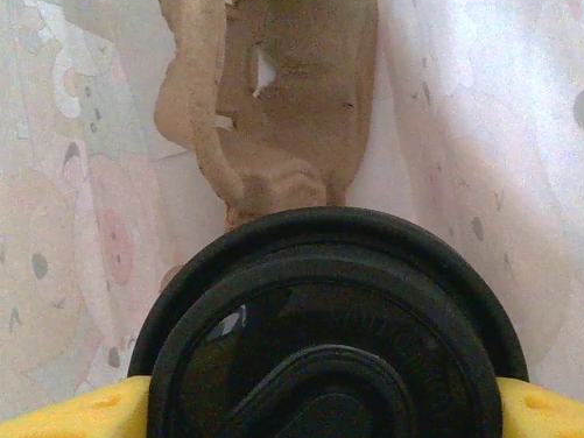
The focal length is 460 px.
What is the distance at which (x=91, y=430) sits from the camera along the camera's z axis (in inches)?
2.84

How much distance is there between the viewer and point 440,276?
0.323 feet

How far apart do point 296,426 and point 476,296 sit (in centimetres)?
4.6

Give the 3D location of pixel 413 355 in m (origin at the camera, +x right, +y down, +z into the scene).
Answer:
(0.023, 0.026, 0.084)

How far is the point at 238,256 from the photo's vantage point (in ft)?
0.317

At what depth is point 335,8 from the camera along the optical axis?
0.555 ft

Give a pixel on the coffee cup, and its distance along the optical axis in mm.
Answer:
(323, 319), 87 mm

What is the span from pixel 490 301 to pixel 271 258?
0.048 metres

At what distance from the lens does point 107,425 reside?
74 millimetres

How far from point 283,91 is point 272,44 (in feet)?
0.057

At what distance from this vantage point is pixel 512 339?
0.309ft

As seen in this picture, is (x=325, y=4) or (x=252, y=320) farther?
(x=325, y=4)

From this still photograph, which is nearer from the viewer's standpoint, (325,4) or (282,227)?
(282,227)

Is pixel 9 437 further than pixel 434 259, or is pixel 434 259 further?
pixel 434 259

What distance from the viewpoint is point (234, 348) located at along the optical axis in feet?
0.283

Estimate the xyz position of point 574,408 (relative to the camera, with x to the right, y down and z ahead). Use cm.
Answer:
(4.8, 3.2, 7.4)

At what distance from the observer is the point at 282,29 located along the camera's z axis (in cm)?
17.1

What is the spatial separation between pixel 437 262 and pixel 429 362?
0.075 ft
